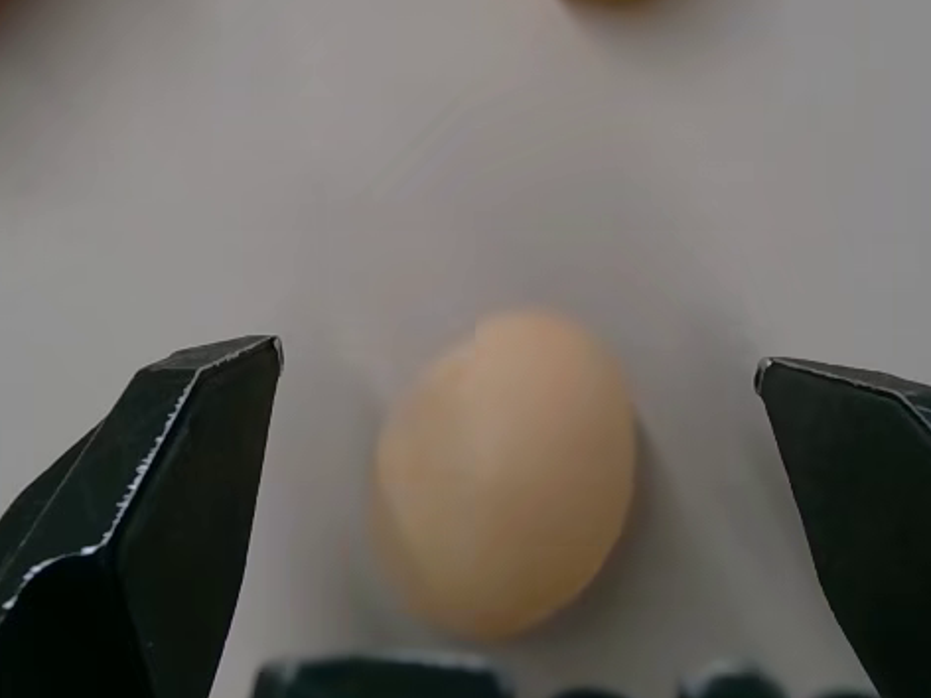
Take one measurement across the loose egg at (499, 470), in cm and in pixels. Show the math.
True size ≈ 3.7 cm
Endpoints: (410, 387), (602, 566)
Apparent size = √((602 − 410)² + (566 − 387)²) = 262 px
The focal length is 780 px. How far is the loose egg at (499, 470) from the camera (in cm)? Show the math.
Distance = focal length × true size ÷ apparent size = 780 × 3.7 ÷ 262 = 11.0 cm
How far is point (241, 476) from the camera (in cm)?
8.3
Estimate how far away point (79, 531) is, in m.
0.06
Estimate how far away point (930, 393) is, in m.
0.07
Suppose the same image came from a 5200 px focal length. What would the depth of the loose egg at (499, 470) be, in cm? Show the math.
Distance = focal length × true size ÷ apparent size = 5200 × 3.7 ÷ 262 = 73.4 cm
